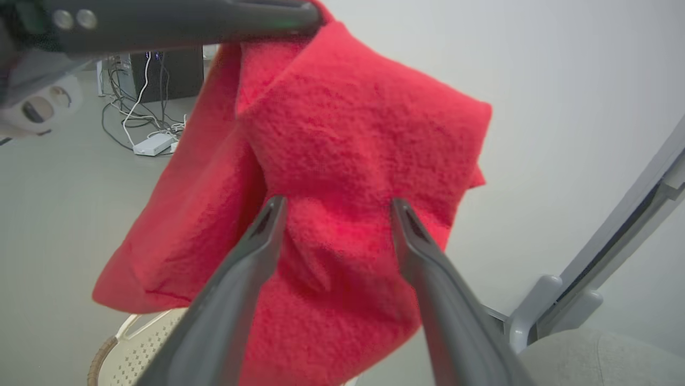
I want to know how far the point at (531, 52) is from the camera. Roughly 17.0 inches.
Compute the depth of the point at (89, 247) in camera coordinates. Roughly 25.6 inches.
Give me the depth of the point at (106, 244). Roughly 26.4 inches.
For this image, determine the depth of the point at (325, 259). Roughly 3.8 inches.
Tell me the distance from the viewpoint to the point at (625, 126). Roughly 16.0 inches.
Range to the point at (543, 350)? Roughly 13.8 inches.
